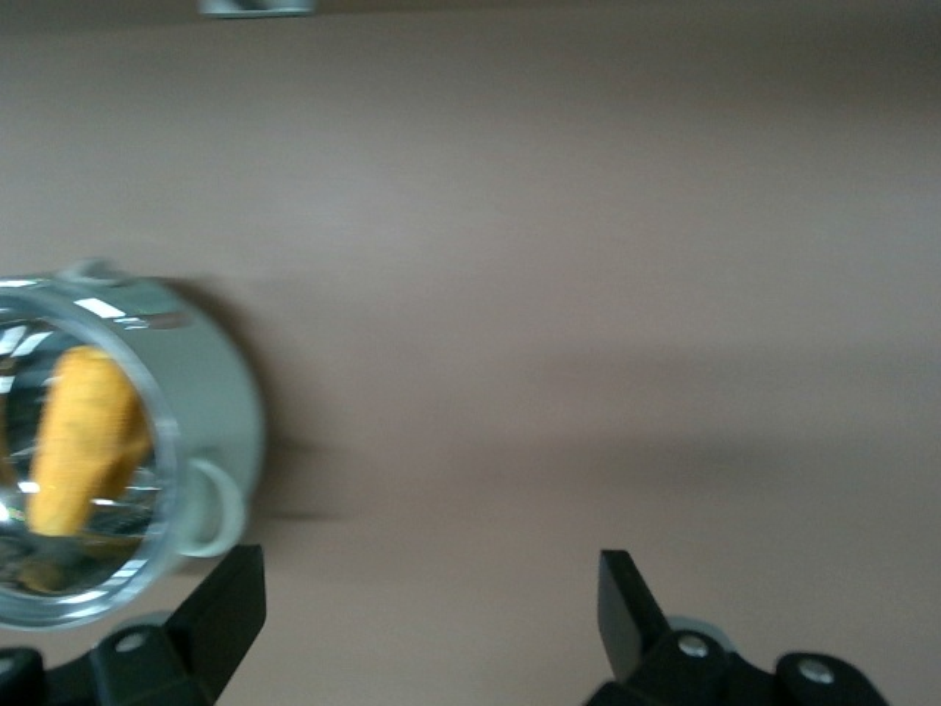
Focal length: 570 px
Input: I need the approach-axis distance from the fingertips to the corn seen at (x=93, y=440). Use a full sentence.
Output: Along the tool axis, the corn seen at (x=93, y=440) sits beyond the tool tip by 25.4 centimetres.
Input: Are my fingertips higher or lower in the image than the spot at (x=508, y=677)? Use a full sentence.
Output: The fingertips are higher in the image.
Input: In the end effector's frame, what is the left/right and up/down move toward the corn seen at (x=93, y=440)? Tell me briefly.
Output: It's 26.9 centimetres to the left and 3.3 centimetres down.
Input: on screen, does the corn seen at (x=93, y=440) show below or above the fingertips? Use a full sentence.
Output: In the photo, the corn seen at (x=93, y=440) is above the fingertips.
